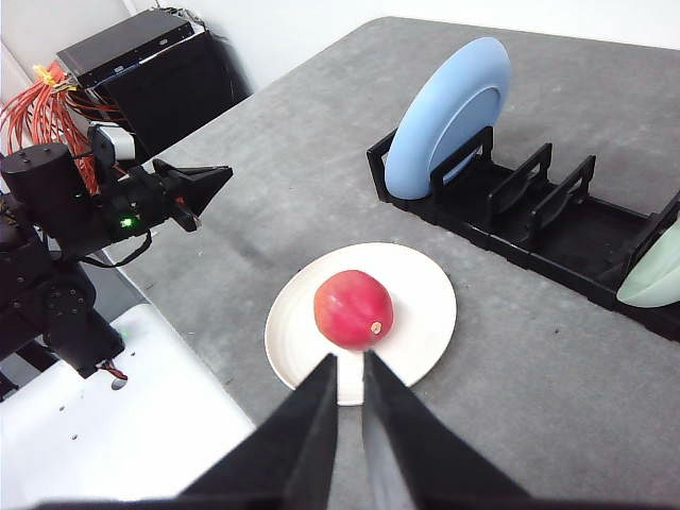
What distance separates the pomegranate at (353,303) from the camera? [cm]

44.7 centimetres, roughly.

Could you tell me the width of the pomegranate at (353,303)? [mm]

roughly 72 millimetres

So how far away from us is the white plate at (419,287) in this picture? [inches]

About 20.2 inches from the camera.

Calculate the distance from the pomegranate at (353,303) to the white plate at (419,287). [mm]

98 millimetres or so.

